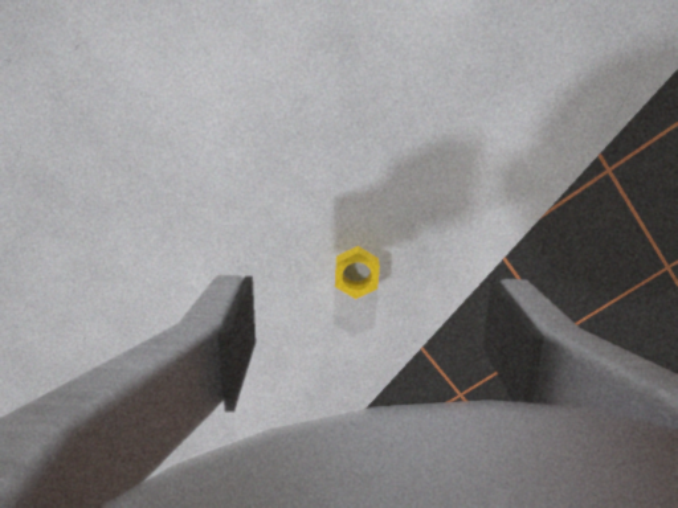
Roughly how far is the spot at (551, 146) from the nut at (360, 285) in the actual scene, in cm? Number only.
8.3
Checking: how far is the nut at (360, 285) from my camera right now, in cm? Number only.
18.3
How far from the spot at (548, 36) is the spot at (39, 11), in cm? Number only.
16.6
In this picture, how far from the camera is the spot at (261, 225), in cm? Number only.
18.0
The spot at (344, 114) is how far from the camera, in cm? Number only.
16.7
